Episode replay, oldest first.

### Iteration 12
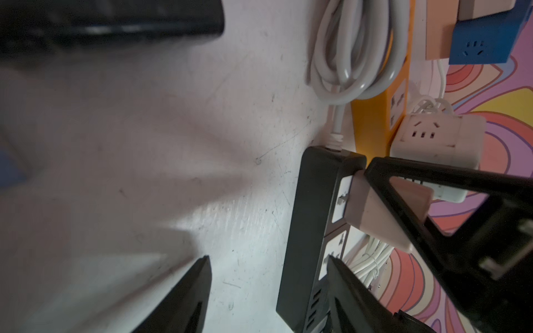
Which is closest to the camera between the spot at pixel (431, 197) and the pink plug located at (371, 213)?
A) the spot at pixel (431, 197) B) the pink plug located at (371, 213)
A)
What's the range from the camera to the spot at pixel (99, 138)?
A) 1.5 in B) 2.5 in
B)

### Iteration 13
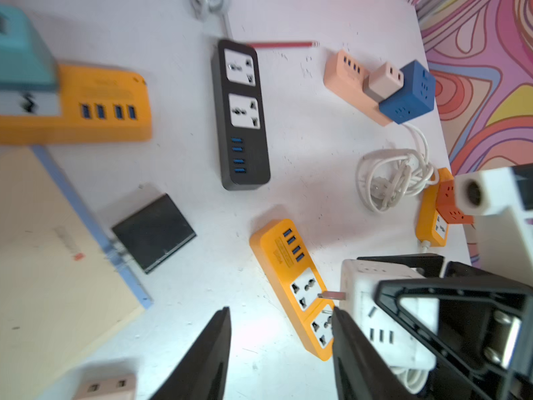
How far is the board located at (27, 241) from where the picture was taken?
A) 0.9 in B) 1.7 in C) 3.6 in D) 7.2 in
D)
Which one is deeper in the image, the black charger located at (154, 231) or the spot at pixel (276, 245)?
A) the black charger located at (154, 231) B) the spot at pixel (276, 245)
B)
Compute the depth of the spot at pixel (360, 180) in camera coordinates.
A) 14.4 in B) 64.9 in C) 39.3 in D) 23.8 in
A)
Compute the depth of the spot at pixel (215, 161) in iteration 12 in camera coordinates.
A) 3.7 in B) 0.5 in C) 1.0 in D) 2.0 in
A)
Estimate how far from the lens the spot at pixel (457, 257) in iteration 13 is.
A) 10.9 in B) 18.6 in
B)

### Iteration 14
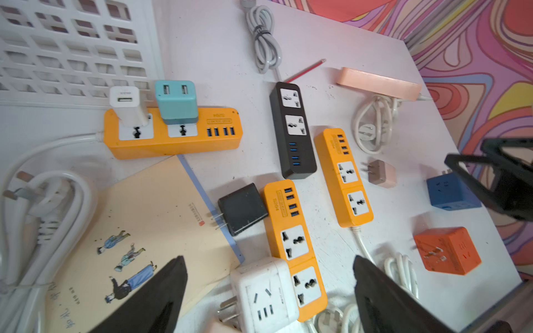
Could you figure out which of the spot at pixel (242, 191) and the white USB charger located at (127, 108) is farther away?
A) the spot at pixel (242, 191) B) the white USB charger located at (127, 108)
A)
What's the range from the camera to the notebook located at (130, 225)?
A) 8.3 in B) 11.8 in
A)
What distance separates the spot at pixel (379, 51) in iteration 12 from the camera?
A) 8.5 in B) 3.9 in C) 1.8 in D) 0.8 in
B)
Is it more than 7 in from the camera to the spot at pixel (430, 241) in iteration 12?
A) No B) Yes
A)
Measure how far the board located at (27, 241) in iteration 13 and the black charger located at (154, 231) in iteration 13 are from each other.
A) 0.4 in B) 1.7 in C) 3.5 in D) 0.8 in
C)
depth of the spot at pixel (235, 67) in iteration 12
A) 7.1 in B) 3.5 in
B)
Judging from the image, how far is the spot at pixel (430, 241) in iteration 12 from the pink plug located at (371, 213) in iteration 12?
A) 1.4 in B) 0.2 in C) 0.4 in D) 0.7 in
A)
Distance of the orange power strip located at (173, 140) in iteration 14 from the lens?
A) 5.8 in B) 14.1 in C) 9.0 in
C)
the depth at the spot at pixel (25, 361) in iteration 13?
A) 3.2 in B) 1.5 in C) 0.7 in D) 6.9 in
D)
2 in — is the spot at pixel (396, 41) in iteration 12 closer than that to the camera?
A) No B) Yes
A)
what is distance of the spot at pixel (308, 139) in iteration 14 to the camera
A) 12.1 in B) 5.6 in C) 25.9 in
A)
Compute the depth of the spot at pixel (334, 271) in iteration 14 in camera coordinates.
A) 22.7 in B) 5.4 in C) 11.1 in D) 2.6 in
C)
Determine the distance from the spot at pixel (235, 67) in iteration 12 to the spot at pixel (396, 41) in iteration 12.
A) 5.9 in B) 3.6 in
B)
